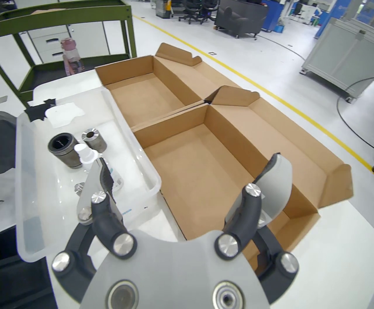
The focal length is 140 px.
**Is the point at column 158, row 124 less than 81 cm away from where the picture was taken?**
Yes

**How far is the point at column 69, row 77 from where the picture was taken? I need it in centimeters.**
Along the camera's viewing axis, the point at column 69, row 77 is 52.0 cm out.

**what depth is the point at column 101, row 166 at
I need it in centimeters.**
Relative to the camera, the point at column 101, row 166 sits at a depth of 10.1 cm.

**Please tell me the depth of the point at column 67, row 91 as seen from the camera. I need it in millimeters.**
The camera sees the point at column 67, row 91 at a depth of 471 mm.

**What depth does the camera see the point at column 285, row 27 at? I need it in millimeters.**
The point at column 285, row 27 has a depth from the camera of 4295 mm.

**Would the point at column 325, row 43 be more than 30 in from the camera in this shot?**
Yes

